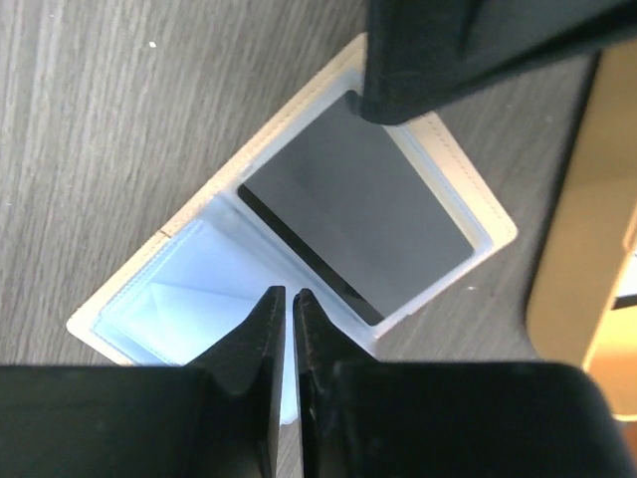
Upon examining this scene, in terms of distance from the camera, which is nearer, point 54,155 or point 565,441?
point 565,441

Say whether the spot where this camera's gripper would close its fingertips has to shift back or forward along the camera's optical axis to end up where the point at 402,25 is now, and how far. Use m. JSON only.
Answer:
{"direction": "back", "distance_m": 0.048}

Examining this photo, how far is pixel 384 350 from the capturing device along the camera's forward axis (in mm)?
204

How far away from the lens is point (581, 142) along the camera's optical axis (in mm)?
169

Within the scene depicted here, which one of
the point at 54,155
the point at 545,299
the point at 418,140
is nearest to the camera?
the point at 54,155

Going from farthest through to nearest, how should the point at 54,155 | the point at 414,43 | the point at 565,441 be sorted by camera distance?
1. the point at 54,155
2. the point at 414,43
3. the point at 565,441

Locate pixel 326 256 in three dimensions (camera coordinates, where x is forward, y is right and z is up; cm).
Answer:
(17.7, 0.3, -0.7)

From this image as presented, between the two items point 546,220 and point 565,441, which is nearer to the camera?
point 565,441

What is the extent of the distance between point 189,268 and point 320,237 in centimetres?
5.3

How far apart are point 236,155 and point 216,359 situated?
0.289ft

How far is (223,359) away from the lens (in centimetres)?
8.1

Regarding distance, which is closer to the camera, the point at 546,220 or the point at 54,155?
the point at 54,155

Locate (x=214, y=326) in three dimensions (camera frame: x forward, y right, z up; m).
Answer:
(0.175, -0.043, -0.036)

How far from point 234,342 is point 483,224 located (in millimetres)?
133

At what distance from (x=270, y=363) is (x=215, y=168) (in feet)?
0.296

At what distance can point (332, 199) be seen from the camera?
167 mm

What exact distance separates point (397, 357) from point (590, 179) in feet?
0.360

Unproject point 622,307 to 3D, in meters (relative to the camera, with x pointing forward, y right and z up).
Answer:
(0.214, 0.147, -0.033)

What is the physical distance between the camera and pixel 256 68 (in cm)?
14.3

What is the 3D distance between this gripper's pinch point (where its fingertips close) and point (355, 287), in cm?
4.6

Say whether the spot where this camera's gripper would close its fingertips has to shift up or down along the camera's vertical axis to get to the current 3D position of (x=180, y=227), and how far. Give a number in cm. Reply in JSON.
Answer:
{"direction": "up", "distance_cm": 2.4}

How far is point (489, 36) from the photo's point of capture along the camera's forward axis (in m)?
0.098

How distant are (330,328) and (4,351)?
0.476ft

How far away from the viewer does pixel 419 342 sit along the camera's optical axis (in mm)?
207

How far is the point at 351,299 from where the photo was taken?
0.189 metres

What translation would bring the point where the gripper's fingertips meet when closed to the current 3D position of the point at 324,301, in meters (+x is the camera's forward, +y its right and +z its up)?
(0.036, 0.014, -0.007)

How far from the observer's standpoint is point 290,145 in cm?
15.4
